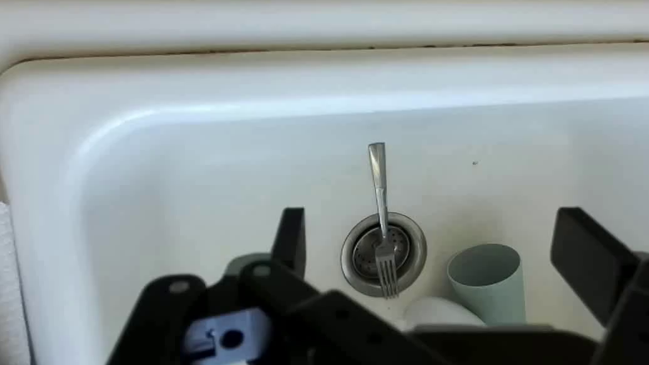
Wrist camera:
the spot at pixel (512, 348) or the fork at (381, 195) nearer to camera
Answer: The spot at pixel (512, 348).
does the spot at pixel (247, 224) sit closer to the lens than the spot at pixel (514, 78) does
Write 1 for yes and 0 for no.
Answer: 0
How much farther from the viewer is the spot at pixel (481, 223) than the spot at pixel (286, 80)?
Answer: 10.8 inches.
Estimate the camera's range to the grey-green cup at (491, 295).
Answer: 20.7 inches.
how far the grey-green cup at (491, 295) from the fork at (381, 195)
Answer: 6.8 inches.
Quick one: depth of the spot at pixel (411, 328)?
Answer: 21.5 inches.
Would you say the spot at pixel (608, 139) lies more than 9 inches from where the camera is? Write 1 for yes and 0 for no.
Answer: 1
